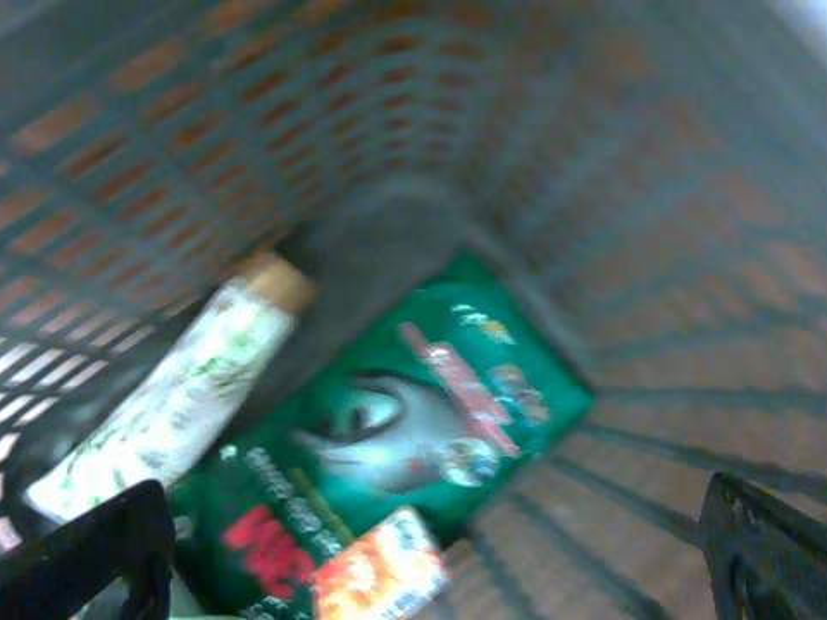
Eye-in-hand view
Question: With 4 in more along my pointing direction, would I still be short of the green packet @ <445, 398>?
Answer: Yes

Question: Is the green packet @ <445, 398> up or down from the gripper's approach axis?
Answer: Down

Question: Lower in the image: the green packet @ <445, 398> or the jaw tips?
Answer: The jaw tips

